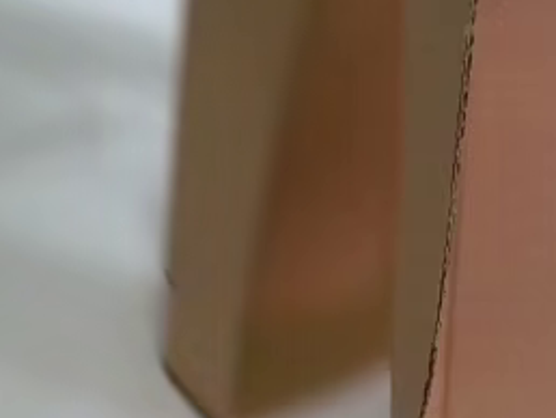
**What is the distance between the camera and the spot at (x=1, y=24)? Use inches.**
Approx. 23.0 in.

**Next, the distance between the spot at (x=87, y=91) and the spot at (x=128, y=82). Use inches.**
Approx. 1.2 in.

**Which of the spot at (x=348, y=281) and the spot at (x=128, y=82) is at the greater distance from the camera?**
The spot at (x=128, y=82).

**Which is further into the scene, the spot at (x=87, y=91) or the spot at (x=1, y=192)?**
The spot at (x=87, y=91).

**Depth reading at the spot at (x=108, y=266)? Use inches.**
Approx. 16.6 in.

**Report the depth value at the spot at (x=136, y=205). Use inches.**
Approx. 18.3 in.

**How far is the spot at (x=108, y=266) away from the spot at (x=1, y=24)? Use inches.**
Approx. 9.6 in.

